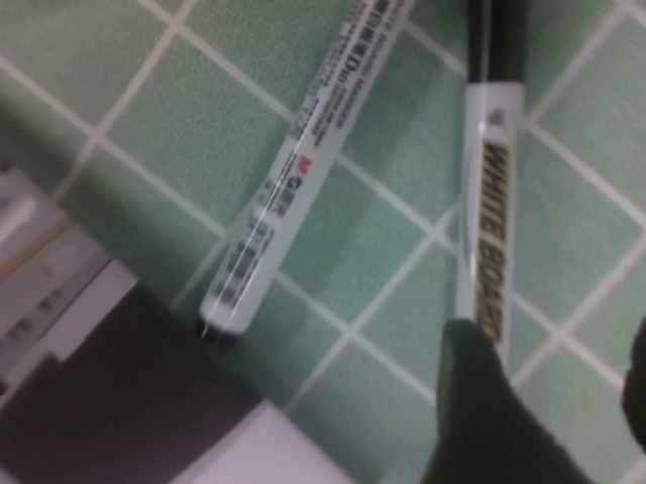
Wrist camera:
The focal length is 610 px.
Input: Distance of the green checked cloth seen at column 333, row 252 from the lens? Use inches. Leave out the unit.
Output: 7.4
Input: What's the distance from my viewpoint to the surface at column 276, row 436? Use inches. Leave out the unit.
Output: 7.1
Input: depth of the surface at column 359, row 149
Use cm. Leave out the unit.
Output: 18.2
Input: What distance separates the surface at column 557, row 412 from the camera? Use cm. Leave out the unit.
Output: 19.1
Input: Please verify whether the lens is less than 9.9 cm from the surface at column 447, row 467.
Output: yes
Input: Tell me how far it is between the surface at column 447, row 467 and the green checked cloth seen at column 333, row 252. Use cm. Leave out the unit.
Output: 12.3
